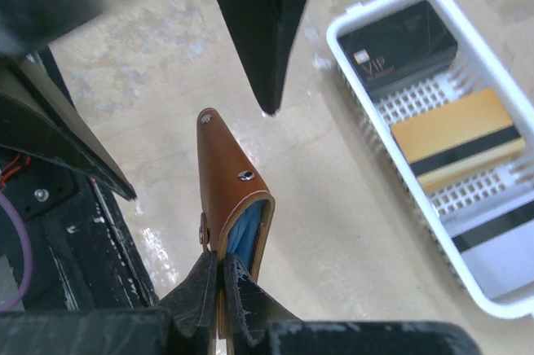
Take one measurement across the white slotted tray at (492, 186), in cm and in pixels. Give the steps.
Real size: about 11.2 cm
Edge pixels: (407, 188), (533, 106)
Apparent size = sqrt((533 - 407)^2 + (188 - 106)^2) = 150 px
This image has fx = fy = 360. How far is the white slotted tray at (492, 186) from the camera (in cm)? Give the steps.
Distance from the camera = focal length * real size / apparent size = 360 * 11.2 / 150 = 26.9 cm
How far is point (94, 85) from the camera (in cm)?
39.7
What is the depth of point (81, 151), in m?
0.139
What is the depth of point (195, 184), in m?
0.347
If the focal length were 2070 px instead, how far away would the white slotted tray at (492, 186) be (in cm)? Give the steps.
Distance from the camera = focal length * real size / apparent size = 2070 * 11.2 / 150 = 154.6 cm
